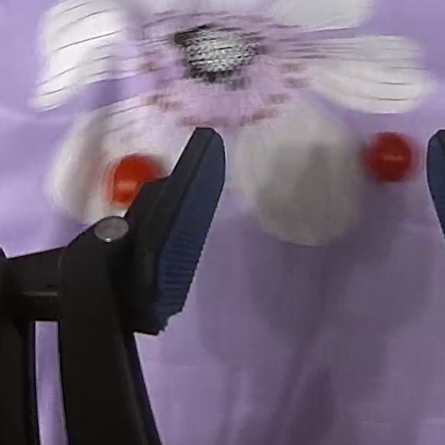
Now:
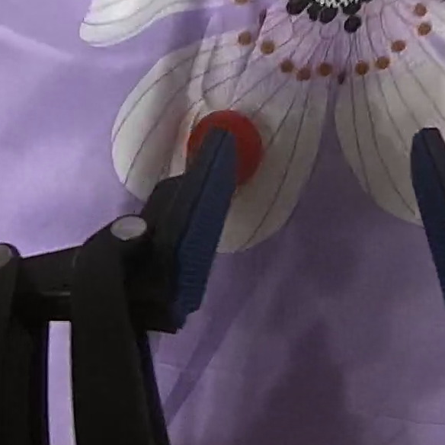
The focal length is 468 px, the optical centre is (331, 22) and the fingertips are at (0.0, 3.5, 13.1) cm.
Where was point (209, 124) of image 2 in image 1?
[118, 166]
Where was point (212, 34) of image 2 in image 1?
[124, 98]
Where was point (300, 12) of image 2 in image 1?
[194, 77]
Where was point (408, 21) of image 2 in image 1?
[286, 78]
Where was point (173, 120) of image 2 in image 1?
[90, 165]
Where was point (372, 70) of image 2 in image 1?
[252, 121]
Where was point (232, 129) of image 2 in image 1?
[142, 170]
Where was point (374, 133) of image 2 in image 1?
[259, 173]
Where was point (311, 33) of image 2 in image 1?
[202, 93]
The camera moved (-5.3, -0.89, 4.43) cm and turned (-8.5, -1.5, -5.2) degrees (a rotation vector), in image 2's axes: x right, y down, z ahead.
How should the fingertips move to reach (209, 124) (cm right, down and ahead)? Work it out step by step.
Same point in image 1: (118, 166)
Lens distortion: too large to triangulate
Depth ≈ 16.0 cm
Right of the camera ≈ -4.4 cm
Down from the camera ≈ 3.6 cm
Offset = (right, down, depth) - fingertips = (-4.4, 3.6, 16.0) - (0.0, 3.5, 13.1) = (-4.4, 0.1, 2.9) cm
Between the fingers? no
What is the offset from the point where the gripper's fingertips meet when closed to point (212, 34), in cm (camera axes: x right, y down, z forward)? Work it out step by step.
Same point in image 1: (124, 98)
Lens distortion: too large to triangulate
Depth ≈ 18.6 cm
Right of the camera = (x - centre x) · depth / focal length = (212 - 331) · 18.6 / 468 = -4.7 cm
Down from the camera = (y - centre y) · depth / focal length = (34 - 22) · 18.6 / 468 = 0.5 cm
Offset = (right, down, depth) - fingertips = (-4.7, 0.5, 18.6) - (0.0, 3.5, 13.1) = (-4.7, -3.0, 5.5) cm
Between the fingers? no
